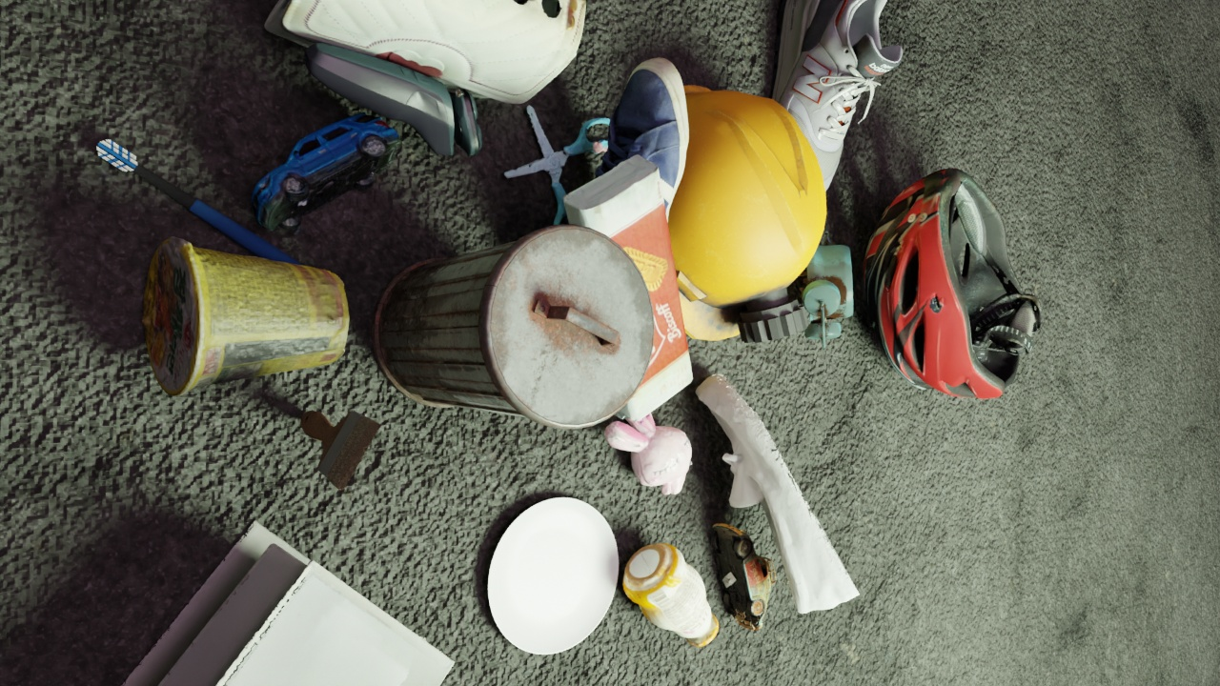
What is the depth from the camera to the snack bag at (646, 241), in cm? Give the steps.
Edge pixels: (604, 172), (664, 404)
Real size across the view ≈ 19.5 cm
Size in the image = √((664 - 604)² + (404 - 172)²) = 240 px
Focal length ≈ 870 px
Distance = focal length · real size / size in the image = 870 · 19.5 / 240 = 70.7 cm
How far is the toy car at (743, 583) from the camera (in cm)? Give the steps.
Edge pixels: (730, 524), (756, 631)
Real size across the view ≈ 11.0 cm
Size in the image = √((756 - 730)² + (631 - 524)²) = 110 px
Distance = focal length · real size / size in the image = 870 · 11.0 / 110 = 87.0 cm
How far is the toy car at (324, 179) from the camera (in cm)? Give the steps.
Edge pixels: (254, 211), (394, 128)
Real size across the view ≈ 11.8 cm
Size in the image = √((394 - 254)² + (211 - 128)²) = 163 px
Distance = focal length · real size / size in the image = 870 · 11.8 / 163 = 63.0 cm
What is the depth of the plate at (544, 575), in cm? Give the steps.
Edge pixels: (553, 497), (553, 654)
Real size across the view ≈ 13.8 cm
Size in the image = 654 - 497 = 157 px
Distance = focal length · real size / size in the image = 870 · 13.8 / 157 = 76.5 cm
